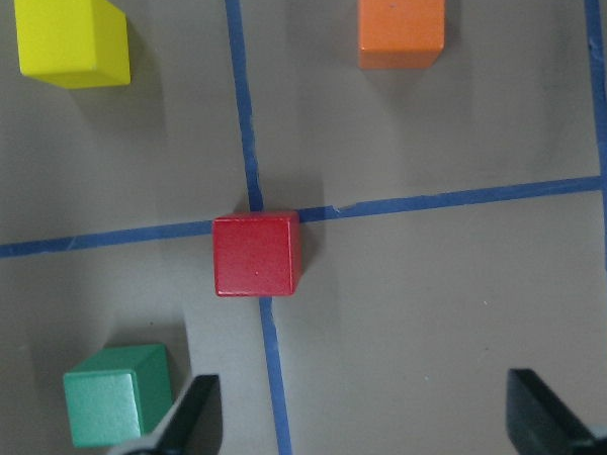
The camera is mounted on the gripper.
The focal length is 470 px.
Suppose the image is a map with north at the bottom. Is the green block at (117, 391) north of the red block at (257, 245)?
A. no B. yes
B

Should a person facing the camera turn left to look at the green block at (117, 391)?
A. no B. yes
A

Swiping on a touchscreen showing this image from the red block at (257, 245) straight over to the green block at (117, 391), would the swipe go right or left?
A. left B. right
A

